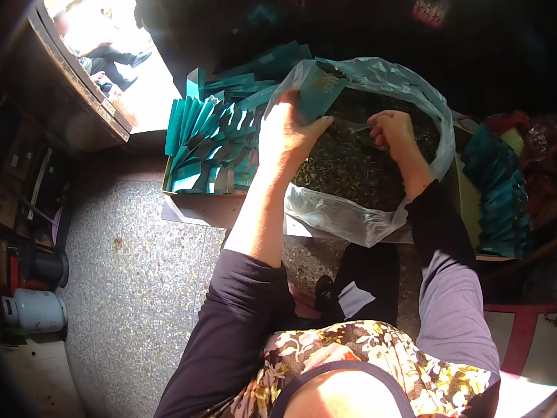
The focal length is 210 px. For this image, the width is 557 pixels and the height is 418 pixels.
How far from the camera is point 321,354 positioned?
0.207 meters

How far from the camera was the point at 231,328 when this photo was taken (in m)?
0.217

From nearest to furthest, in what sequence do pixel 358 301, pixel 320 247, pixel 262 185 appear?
pixel 262 185 → pixel 358 301 → pixel 320 247

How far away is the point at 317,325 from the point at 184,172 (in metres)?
0.448

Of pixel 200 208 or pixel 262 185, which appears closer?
pixel 262 185

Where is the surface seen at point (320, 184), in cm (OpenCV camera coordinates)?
(6.9, -4.0, 34.5)

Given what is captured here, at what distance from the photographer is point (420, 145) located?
0.369 metres

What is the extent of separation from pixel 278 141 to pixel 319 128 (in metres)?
0.066

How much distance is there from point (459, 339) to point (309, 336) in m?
0.190

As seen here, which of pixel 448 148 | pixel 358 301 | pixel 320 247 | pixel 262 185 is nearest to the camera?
pixel 262 185

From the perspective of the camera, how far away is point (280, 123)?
0.872ft

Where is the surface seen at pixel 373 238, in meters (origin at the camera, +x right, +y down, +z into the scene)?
(0.164, 0.052, 0.342)

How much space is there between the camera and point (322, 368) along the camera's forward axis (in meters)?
0.186

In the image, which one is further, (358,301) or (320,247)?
(320,247)

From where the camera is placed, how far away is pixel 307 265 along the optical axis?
926 mm

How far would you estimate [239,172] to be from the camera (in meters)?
0.407

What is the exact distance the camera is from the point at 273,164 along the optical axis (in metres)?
0.270

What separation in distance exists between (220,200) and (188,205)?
8.1cm

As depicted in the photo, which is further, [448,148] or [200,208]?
[200,208]

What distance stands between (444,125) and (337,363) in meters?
0.449

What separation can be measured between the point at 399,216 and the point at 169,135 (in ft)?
1.621

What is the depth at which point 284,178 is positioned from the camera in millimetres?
271

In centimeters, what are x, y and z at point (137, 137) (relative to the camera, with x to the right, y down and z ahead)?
(-73.2, -36.3, 88.1)
